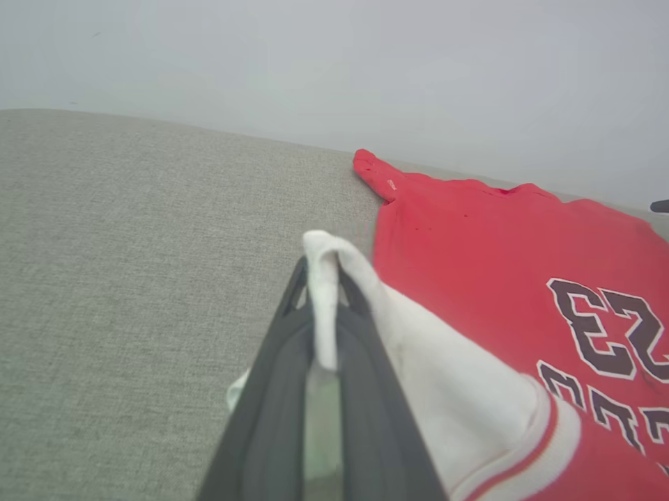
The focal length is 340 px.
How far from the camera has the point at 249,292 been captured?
20.4cm

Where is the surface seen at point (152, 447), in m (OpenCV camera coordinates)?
(-0.076, 0.082, 0.140)

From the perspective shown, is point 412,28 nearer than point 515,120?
Yes

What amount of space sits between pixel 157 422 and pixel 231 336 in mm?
50

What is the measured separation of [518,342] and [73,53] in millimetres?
646

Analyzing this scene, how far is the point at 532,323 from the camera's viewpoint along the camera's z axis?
9.15 inches

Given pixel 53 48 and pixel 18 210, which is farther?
pixel 53 48

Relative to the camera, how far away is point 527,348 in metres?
0.21

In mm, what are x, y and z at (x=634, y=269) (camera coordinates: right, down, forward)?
(286, 19, 317)

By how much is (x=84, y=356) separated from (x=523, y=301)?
270 mm

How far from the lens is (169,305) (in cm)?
18.7

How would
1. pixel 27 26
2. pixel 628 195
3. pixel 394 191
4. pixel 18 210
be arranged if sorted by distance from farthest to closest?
pixel 628 195 > pixel 27 26 > pixel 394 191 > pixel 18 210

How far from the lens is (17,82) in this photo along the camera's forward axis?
18.95 inches

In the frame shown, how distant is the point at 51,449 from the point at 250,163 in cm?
25.7

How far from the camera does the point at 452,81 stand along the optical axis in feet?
1.66

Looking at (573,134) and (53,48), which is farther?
(573,134)

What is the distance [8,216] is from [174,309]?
141 mm

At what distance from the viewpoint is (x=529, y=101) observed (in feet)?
1.74

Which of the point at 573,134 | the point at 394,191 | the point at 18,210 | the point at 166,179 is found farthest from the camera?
the point at 573,134

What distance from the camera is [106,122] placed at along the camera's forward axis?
0.35 m

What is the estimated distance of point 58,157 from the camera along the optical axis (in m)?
0.28

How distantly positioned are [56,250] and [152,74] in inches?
15.67

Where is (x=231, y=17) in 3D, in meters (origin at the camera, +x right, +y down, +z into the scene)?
(-0.140, -0.315, 0.442)
